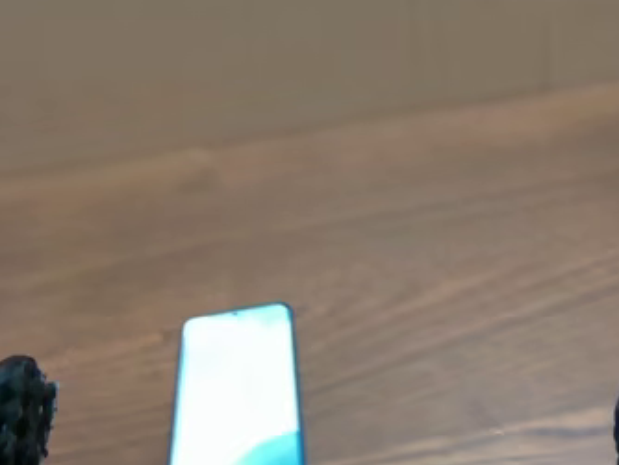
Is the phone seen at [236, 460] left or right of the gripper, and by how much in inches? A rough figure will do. 2 left
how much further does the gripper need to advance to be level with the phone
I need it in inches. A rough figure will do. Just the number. 6
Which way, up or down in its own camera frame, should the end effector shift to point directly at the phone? down
